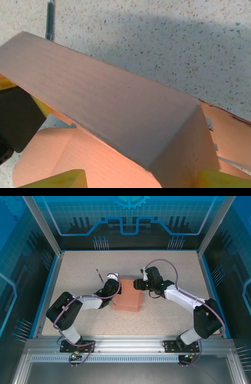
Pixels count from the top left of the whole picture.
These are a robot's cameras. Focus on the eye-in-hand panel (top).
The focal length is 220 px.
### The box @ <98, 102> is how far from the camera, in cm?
~9.9 centimeters

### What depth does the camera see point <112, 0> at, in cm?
~31.5 centimeters

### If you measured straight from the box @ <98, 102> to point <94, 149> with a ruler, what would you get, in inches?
~5.5 inches

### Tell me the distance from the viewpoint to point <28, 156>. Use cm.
~24.3 centimeters

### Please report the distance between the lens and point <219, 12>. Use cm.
~24.2 centimeters

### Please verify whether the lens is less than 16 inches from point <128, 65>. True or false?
True

